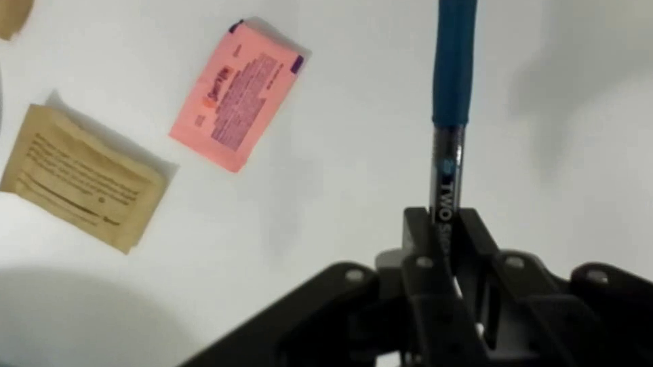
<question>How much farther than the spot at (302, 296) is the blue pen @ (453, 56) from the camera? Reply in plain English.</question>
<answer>Just about 33 mm.</answer>
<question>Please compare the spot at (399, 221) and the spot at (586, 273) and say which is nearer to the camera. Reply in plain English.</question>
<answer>The spot at (586, 273) is closest.</answer>
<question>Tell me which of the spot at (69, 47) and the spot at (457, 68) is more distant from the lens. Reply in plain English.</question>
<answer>The spot at (69, 47) is the more distant one.</answer>
